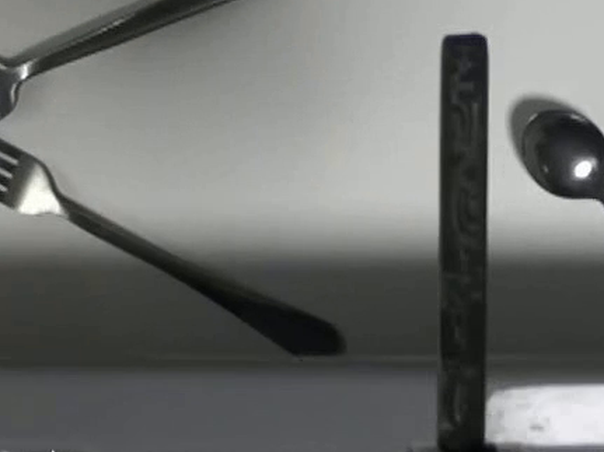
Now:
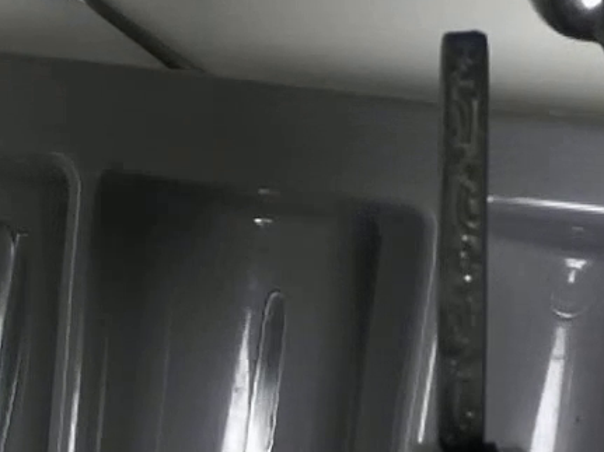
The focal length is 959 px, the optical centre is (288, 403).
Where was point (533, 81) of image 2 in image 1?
[539, 244]
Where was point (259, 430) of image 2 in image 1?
out of view
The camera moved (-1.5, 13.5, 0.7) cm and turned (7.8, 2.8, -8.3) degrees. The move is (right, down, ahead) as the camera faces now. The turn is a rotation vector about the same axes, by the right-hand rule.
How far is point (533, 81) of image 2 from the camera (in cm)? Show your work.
Match in image 1: (539, 244)
Lens distortion: small
With the camera's turn undone = (539, 244) rotated by (-7.8, -2.8, 8.3) degrees = (498, 410)
Parallax in y = 410 - 81 = 329 px
Pixels from centre = 410 - 403 = 7 px
Depth = (focal length × move down - pixels from centre × move ahead) / parallax = (959 × 13.5 - 7 × 0.7) / 329 = (12946.5 - 4.9) / 329 = 12941.6 / 329 = 39.3 cm
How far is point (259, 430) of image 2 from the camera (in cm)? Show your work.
Match in image 1: out of view, so can't triangulate
Depth by eye ≈ 42.4 cm
